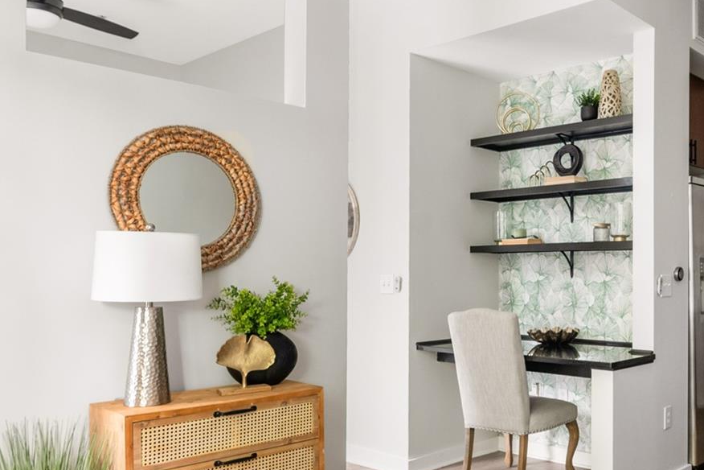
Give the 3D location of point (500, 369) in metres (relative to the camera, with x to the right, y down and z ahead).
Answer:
(0.76, 0.69, 3.47)

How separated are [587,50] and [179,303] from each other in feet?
8.58

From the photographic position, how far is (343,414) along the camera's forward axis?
332 cm

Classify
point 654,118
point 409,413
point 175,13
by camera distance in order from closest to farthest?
1. point 654,118
2. point 409,413
3. point 175,13

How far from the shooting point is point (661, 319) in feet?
11.0

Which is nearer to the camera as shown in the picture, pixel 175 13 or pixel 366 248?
pixel 366 248

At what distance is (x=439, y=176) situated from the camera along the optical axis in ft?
14.2

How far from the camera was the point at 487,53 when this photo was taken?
4.15 meters

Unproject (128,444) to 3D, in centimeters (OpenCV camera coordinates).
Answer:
(-68, 68, 247)

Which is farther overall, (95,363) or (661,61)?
(661,61)

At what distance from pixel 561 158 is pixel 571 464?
1.82m

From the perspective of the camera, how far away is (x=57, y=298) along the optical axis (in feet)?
8.85

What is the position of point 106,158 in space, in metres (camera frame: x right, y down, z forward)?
(-0.82, -0.26, 2.83)

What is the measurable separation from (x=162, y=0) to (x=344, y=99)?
2.16m

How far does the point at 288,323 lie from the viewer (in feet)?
9.76

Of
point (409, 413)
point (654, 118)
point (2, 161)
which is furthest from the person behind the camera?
point (409, 413)

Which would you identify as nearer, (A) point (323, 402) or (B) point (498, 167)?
(A) point (323, 402)

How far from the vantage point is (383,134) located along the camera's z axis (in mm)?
4362

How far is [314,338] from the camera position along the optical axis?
3.29 meters

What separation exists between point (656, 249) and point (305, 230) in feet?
5.62

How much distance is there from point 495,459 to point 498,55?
2476 mm

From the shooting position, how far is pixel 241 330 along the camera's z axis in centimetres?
296

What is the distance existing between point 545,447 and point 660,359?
3.91 ft
